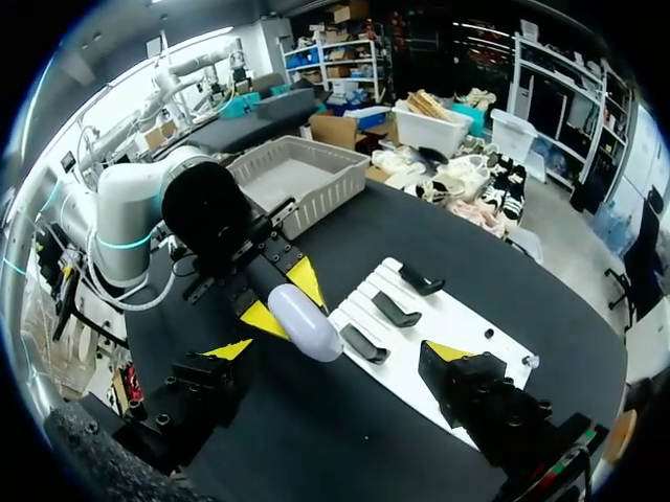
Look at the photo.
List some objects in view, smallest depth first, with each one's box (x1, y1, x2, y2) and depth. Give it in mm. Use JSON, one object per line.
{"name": "white board", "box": [329, 257, 533, 449], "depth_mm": 274}
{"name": "gray plastic crate", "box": [228, 136, 371, 239], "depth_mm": 540}
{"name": "teal plastic bin", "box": [452, 104, 486, 137], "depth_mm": 951}
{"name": "white plastic bin", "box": [394, 100, 473, 158], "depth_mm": 1002}
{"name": "teal plastic bin", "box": [220, 93, 261, 119], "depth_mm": 1421}
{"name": "cardboard box", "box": [302, 70, 322, 85], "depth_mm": 3058}

